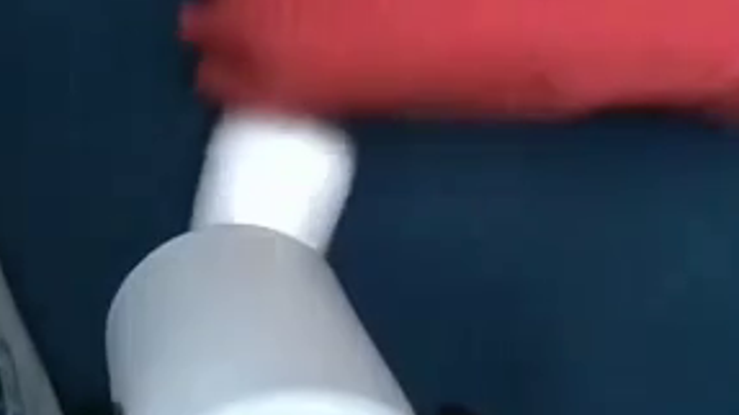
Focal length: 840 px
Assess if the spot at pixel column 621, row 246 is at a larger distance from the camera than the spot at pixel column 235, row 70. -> Yes
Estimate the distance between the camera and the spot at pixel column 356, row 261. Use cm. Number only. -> 19.4
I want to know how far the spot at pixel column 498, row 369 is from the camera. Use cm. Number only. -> 20.0
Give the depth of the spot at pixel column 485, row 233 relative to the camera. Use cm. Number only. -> 19.7
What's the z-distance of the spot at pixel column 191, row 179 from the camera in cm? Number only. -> 17.9
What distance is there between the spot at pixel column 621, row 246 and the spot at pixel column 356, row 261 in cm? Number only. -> 6.0
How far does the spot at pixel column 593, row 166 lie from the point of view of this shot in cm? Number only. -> 20.2
